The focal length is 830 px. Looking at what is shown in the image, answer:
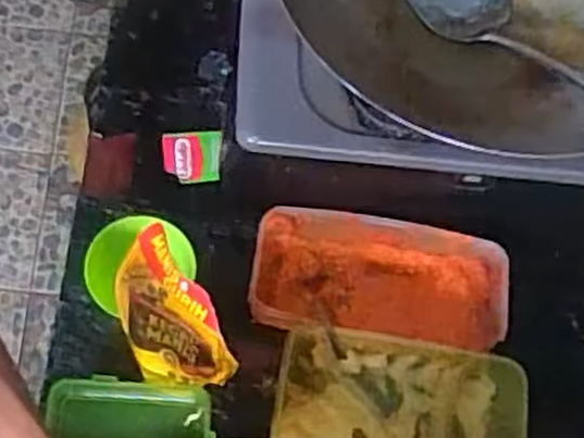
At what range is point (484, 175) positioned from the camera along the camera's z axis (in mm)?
817

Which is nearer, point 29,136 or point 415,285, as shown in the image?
point 415,285

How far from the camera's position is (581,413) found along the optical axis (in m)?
0.946

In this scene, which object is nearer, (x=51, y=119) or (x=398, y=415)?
(x=398, y=415)

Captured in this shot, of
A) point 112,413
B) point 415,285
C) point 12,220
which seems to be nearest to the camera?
point 112,413

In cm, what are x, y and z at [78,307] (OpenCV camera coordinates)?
(-22.5, 9.3, 86.1)

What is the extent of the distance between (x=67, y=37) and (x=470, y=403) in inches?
48.06

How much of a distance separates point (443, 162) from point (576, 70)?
0.139m

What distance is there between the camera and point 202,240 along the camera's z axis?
3.042 ft

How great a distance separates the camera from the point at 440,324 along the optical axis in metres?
0.874

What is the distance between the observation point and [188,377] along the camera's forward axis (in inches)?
31.34

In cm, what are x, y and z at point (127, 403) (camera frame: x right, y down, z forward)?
(-16.6, 18.8, 83.0)

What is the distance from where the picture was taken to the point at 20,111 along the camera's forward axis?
64.85 inches

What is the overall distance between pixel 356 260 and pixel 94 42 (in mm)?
1026

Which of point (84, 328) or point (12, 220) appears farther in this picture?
point (12, 220)

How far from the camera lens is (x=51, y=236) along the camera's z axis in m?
1.553

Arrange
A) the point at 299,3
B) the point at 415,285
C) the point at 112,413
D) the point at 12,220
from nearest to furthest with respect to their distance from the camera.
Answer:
the point at 299,3 < the point at 112,413 < the point at 415,285 < the point at 12,220

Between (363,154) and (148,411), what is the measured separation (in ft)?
1.089

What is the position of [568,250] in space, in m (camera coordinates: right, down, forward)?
(0.298, 0.034, 0.948)

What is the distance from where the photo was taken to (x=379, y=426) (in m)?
0.851

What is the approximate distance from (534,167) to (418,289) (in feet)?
0.591

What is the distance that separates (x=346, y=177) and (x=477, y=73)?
173 mm

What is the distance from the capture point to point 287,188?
909 millimetres
